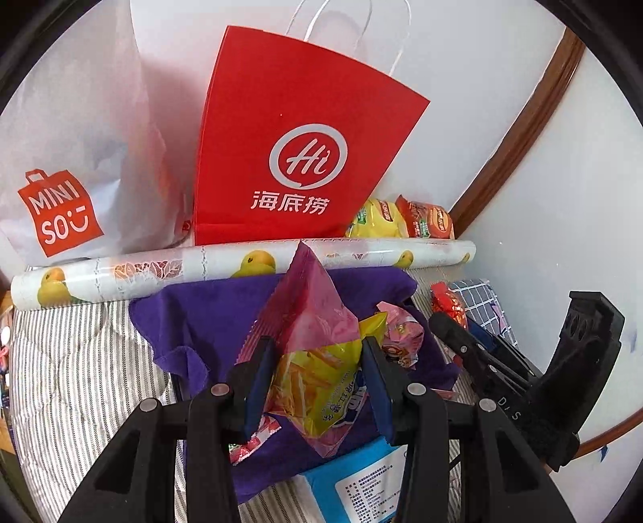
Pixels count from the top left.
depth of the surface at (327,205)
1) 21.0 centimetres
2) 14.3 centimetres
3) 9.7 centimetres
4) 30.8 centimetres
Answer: 4
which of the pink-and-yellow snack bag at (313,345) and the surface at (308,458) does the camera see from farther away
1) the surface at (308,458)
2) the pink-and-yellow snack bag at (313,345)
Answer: 1
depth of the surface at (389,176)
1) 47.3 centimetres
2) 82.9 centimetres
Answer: 1
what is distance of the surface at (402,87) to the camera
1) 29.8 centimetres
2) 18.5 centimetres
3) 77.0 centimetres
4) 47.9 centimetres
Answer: 2
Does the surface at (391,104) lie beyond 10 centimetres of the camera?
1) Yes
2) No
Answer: 1
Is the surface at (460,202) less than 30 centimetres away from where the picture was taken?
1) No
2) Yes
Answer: 1
